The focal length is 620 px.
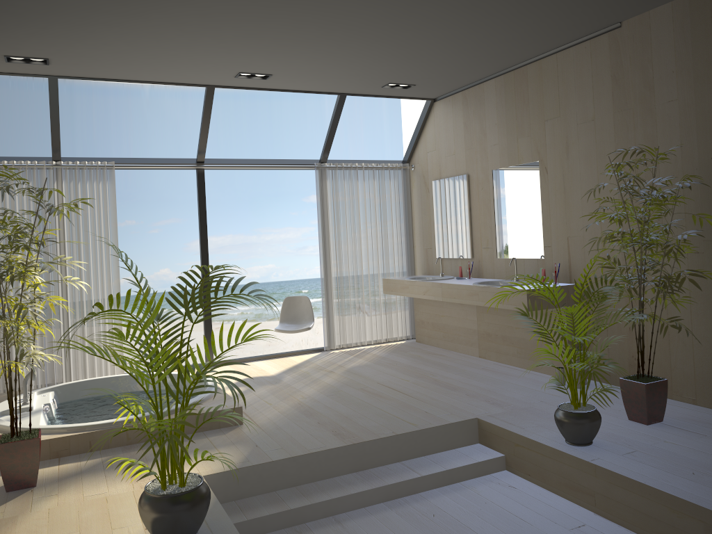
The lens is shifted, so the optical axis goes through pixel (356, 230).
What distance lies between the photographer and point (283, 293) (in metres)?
17.0

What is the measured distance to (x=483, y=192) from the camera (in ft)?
20.2

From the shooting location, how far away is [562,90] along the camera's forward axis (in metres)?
5.14

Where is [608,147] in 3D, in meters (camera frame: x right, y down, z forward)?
(1.95, -0.64, 4.74)

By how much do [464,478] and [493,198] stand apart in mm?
2989

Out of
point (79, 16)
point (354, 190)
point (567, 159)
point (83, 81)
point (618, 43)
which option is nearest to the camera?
point (79, 16)

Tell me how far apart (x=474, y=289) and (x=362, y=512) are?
253 centimetres

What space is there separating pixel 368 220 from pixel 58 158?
3.26 m

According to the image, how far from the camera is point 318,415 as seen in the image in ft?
14.4

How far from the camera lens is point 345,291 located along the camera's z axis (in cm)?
694

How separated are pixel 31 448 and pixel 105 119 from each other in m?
13.7

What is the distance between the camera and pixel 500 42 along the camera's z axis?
16.2 ft

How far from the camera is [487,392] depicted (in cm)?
478

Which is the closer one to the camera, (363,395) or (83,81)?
(363,395)

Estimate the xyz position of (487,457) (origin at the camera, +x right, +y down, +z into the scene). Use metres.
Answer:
(0.83, 1.43, 3.86)

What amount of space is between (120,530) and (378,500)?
1.41 meters

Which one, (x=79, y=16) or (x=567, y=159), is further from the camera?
(x=567, y=159)

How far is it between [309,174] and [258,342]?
191 inches

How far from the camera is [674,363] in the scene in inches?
169

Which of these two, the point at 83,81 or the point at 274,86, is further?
the point at 83,81

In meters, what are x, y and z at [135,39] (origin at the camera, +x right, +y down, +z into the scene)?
(-1.58, -1.37, 4.43)

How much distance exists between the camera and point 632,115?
454cm

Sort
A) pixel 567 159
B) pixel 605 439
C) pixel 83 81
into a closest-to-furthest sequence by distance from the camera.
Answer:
pixel 605 439
pixel 567 159
pixel 83 81
